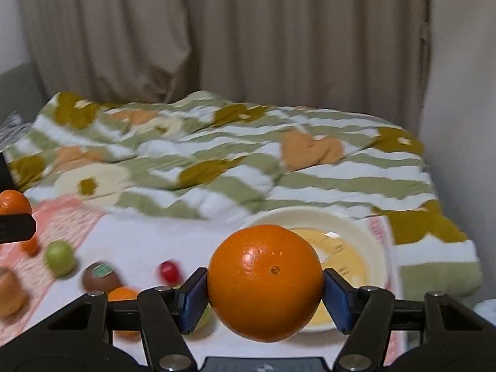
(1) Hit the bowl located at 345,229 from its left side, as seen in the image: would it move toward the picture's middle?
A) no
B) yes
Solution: A
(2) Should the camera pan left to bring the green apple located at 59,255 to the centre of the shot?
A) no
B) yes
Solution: B
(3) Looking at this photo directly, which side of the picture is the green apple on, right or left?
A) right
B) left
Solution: B
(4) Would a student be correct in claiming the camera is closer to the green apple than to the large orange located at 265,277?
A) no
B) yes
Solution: A
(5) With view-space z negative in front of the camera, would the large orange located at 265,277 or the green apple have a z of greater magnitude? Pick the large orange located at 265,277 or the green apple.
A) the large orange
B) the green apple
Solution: B
